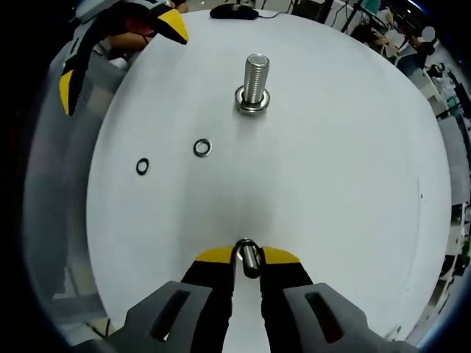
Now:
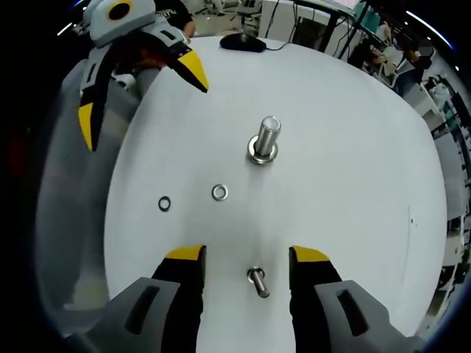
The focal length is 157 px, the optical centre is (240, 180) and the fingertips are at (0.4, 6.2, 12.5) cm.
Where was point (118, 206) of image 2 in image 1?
[99, 176]
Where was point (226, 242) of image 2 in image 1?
[209, 206]
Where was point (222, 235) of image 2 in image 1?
[205, 198]
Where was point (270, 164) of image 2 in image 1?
[261, 115]
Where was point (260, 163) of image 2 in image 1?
[250, 113]
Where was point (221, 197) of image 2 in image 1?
[204, 152]
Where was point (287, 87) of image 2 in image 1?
[281, 48]
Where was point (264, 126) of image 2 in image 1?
[250, 63]
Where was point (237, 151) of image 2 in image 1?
[224, 104]
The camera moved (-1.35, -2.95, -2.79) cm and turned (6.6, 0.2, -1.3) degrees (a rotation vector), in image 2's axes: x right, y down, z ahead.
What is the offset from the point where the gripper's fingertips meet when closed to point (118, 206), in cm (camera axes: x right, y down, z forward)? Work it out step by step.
Same point in image 1: (99, 176)
Lens distortion: too large to triangulate
Depth by eye ≈ 17.0 cm
Right of the camera ≈ -17.2 cm
Down from the camera ≈ 3.7 cm
From the fingertips = (right, down, depth) - fingertips = (-17.2, 3.7, 17.0) - (0.4, 6.2, 12.5) = (-17.6, -2.5, 4.5) cm
Between the fingers? no
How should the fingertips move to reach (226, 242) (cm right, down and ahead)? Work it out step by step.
Same point in image 1: (209, 206)
Lens distortion: small
Without the rotation = (209, 206) rotated by (-6.6, -0.2, 1.3) degrees = (207, 224)
Disparity in x = 207 - 226 = -19 px
Pixels from centre = 207 - 240 = -33 px
Depth = (focal length · move right - pixels from centre · move ahead) / disparity = (157 · (-1.35) - (-33) · (-2.79)) / (-19) = (-211.95 - 92.07) / (-19) = -304.02 / (-19) = 16.0 cm
Right of the camera ≈ -1.6 cm
Down from the camera ≈ 6.7 cm
From the fingertips = (right, down, depth) - fingertips = (-1.6, 6.7, 16.0) - (0.4, 6.2, 12.5) = (-2.0, 0.5, 3.5) cm
Between the fingers? no
